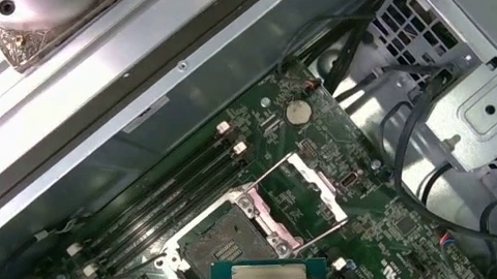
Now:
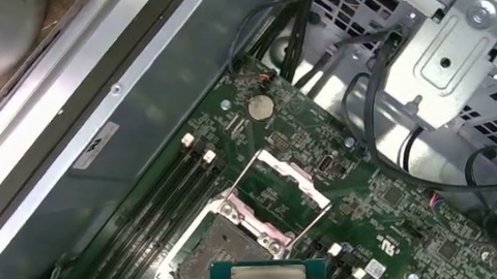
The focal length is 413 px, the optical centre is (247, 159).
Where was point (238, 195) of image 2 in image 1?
[258, 191]
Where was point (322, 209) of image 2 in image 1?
[337, 222]
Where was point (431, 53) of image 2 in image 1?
[478, 97]
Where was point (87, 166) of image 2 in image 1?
[130, 131]
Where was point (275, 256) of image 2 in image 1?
[281, 257]
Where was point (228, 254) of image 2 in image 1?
[235, 245]
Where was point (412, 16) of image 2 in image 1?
[468, 58]
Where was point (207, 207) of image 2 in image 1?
[226, 195]
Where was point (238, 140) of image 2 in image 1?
[270, 138]
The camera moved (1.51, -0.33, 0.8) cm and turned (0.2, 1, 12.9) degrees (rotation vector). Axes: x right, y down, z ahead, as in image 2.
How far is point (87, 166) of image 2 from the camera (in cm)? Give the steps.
In image 1: (130, 131)
Lens distortion: small
Without the rotation = (130, 131) rotated by (-0.2, -1, -12.9) degrees = (119, 160)
Parallax in x = 119 - 87 = 32 px
Pixels from centre = 119 - 247 = -128 px
Depth = (focal length * move right - pixels from centre * move ahead) / parallax = (413 * 1.51 - (-128) * 0.8) / 32 = (623.63 - (-102.4)) / 32 = 726.03 / 32 = 22.7 cm
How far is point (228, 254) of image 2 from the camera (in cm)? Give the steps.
In image 1: (235, 245)
Lens distortion: small
Without the rotation = (235, 245) rotated by (-0.2, -1, -12.9) degrees = (248, 248)
Parallax in x = 248 - 228 = 20 px
Pixels from centre = 248 - 247 = 1 px
Depth = (focal length * move right - pixels from centre * move ahead) / parallax = (413 * 1.51 - 1 * 0.8) / 20 = (623.63 - 0.8) / 20 = 622.83 / 20 = 31.1 cm
